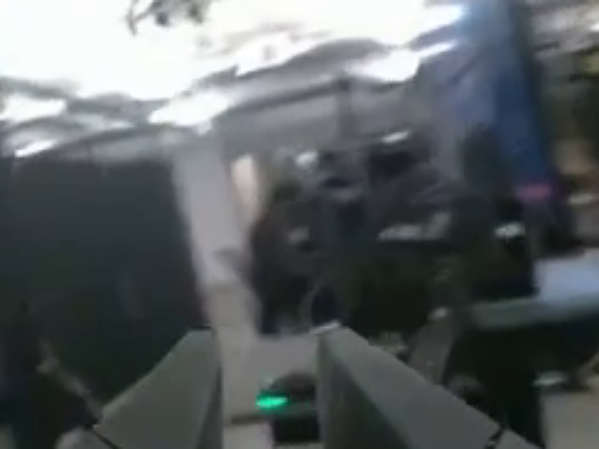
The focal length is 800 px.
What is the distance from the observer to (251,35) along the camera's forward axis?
16.009 ft

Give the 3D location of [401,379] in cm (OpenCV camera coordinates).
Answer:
(1.1, 1.7, 9.0)

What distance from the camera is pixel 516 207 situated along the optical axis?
0.638 metres

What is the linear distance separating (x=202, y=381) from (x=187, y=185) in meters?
5.081

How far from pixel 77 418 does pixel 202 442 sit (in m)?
0.742

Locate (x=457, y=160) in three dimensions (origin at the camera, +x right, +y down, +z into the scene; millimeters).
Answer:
(255, -106, 1365)

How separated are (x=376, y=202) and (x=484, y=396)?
0.613m

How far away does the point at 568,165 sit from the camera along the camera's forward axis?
1.026 meters

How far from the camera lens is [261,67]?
4962mm

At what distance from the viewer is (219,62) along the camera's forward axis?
4.902m

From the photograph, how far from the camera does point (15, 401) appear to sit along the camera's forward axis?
75.7 centimetres

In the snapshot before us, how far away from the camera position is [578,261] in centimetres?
152.0

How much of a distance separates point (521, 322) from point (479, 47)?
0.389 metres

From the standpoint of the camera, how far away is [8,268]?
0.756m

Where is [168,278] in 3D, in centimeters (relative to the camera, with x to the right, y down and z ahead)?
(-88.7, 36.0, 525.8)

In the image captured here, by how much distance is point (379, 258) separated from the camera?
0.599m
